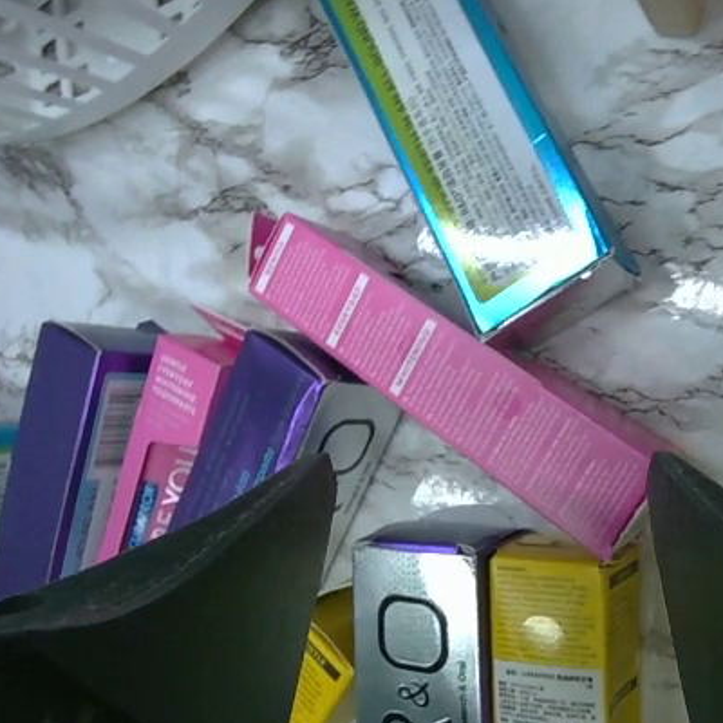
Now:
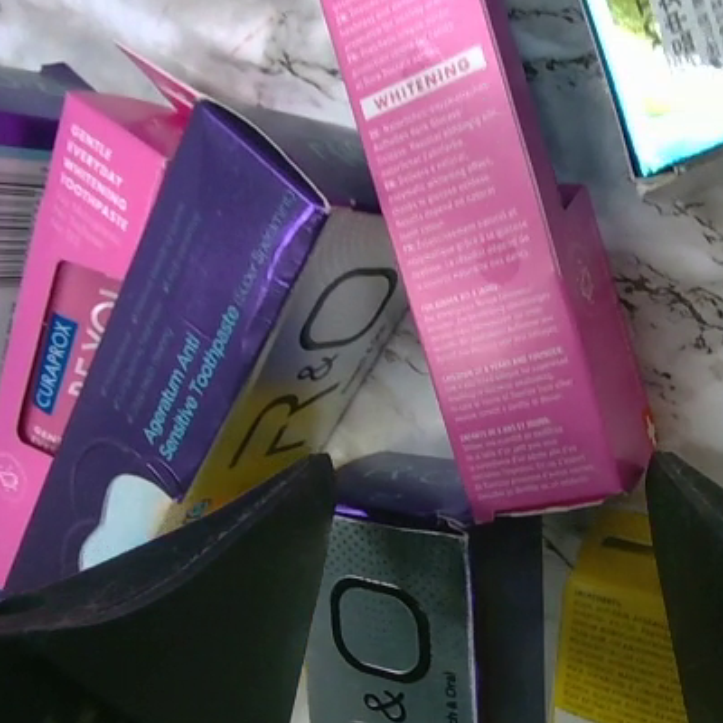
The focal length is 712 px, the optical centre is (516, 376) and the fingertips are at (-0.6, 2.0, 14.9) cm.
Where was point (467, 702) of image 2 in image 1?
[473, 684]
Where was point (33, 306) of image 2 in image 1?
[131, 475]
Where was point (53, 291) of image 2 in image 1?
[144, 464]
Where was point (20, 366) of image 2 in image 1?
[119, 520]
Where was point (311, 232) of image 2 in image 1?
[316, 397]
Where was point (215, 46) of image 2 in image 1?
[250, 297]
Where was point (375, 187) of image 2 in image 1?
[353, 368]
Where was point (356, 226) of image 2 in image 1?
[342, 392]
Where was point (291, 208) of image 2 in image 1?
[303, 384]
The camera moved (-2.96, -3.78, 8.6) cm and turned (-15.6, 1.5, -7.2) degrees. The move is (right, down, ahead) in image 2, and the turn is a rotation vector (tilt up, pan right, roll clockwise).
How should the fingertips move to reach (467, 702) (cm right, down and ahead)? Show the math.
In image 1: (473, 684)
Lens distortion: small
With the camera's turn undone = (473, 684) rotated by (15.6, -1.5, 7.2) degrees = (434, 466)
Shift in y = 466 − 702 = -236 px
Pixels from centre = 466 − 376 = 90 px
Depth = (focal length × move down − pixels from centre × move ahead) / shift = (712 × (-3.78) − 90 × 8.6) / (-236) = (-2691.36 − 774) / (-236) = -3465.36 / (-236) = 14.7 cm
Right of the camera = (x − centre x) × depth / focal length = (467 − 516) × 14.7 / 712 = -1.0 cm
Down from the camera = (y − centre y) × depth / focal length = (702 − 376) × 14.7 / 712 = 6.7 cm
Offset = (right, down, depth) − fingertips = (-1.0, 6.7, 14.7) − (-0.6, 2.0, 14.9) = (-0.4, 4.7, -0.2) cm
Between the fingers? no
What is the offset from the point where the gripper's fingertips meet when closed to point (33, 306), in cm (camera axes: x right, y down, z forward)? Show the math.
In image 1: (131, 475)
Lens distortion: small
With the camera's turn undone = (131, 475) rotated by (15.6, -1.5, 7.2) degrees = (106, 229)
Shift in y = 229 − 306 = -77 px
Pixels from centre = 229 − 376 = -147 px
Depth = (focal length × move down − pixels from centre × move ahead) / shift = (712 × (-3.78) − (-147) × 8.6) / (-77) = (-2691.36 − (-1264.2)) / (-77) = -1427.16 / (-77) = 18.5 cm
Right of the camera ≈ -12.7 cm
Down from the camera ≈ -1.9 cm
Offset = (right, down, depth) − fingertips = (-12.7, -1.9, 18.5) − (-0.6, 2.0, 14.9) = (-12.1, -3.9, 3.6) cm
Between the fingers? no
